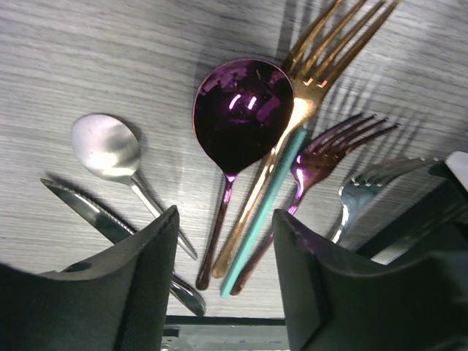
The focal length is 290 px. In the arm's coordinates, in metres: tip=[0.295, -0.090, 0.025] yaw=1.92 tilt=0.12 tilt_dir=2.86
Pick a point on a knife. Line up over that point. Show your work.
Knife: at (107, 224)
Spot straight below the gripper: (226, 195)
Gap right in the picture ≈ -0.070 m
Gap up in the picture ≈ -0.021 m
Picture right, in the arm's axes = (cos(yaw), sin(yaw)) = (cos(1.92), sin(1.92)) = (-0.342, 0.940)
Picture up, in the arm's axes = (-sin(yaw), cos(yaw)) = (-0.940, -0.342)
Move = gap right × picture right + gap up × picture up = -0.070 × (-0.342, 0.940) + (-0.021) × (-0.940, -0.342) = (0.044, -0.059) m
Target = tip + move = (0.295, -0.090) + (0.044, -0.059) = (0.339, -0.149) m
Distance to move = √(0.044² + (-0.059)²) = 0.074 m
Lined up before the move (within 0.02 m)? 0.074 ≥ 0.02, so no
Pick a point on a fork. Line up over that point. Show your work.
Fork: at (312, 78)
Spot straight below the gripper: (226, 195)
Gap right in the picture ≈ 0.034 m
Gap up in the picture ≈ 0.067 m
Picture right, in the arm's axes = (cos(yaw), sin(yaw)) = (cos(1.92), sin(1.92)) = (-0.342, 0.940)
Picture up, in the arm's axes = (-sin(yaw), cos(yaw)) = (-0.940, -0.342)
Move = gap right × picture right + gap up × picture up = 0.034 × (-0.342, 0.940) + 0.067 × (-0.940, -0.342) = (-0.075, 0.009) m
Target = tip + move = (0.295, -0.090) + (-0.075, 0.009) = (0.220, -0.081) m
Distance to move = √((-0.075)² + 0.009²) = 0.076 m
Lined up before the move (within 0.02 m)? 0.076 ≥ 0.02, so no
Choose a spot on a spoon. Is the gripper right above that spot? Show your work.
Spoon: at (106, 148)
Spot straight below the gripper: (226, 195)
Gap right in the picture ≈ -0.053 m
Gap up in the picture ≈ 0.038 m
Picture right, in the arm's axes = (cos(yaw), sin(yaw)) = (cos(1.92), sin(1.92)) = (-0.342, 0.940)
Picture up, in the arm's axes = (-sin(yaw), cos(yaw)) = (-0.940, -0.342)
Move = gap right × picture right + gap up × picture up = -0.053 × (-0.342, 0.940) + 0.038 × (-0.940, -0.342) = (-0.018, -0.063) m
Target = tip + move = (0.295, -0.090) + (-0.018, -0.063) = (0.277, -0.153) m
Distance to move = √((-0.018)² + (-0.063)²) = 0.066 m
Lined up (within 0.02 m)? 0.066 ≥ 0.02, so no
